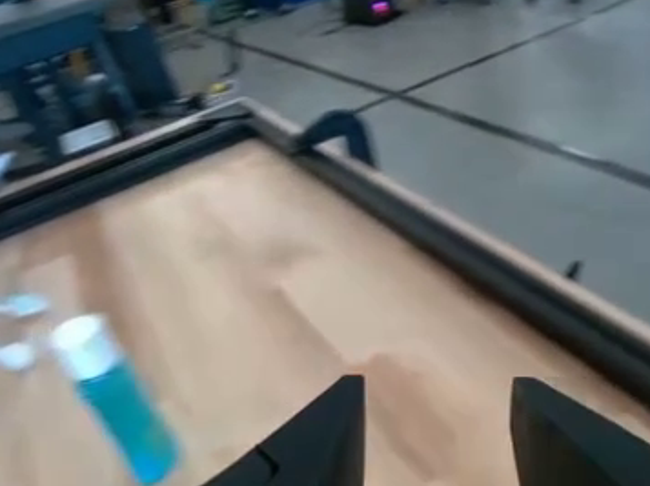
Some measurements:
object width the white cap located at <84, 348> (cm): 2.4
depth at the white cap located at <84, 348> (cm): 25.7
